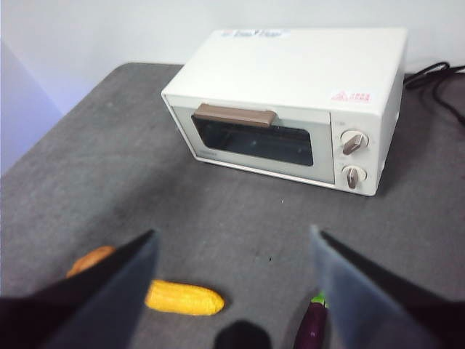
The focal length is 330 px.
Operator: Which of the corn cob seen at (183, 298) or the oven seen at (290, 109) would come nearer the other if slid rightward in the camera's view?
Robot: the corn cob
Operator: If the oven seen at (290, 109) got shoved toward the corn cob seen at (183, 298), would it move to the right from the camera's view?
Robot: no
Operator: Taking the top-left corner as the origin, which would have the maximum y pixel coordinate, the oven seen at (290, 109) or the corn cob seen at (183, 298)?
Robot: the corn cob
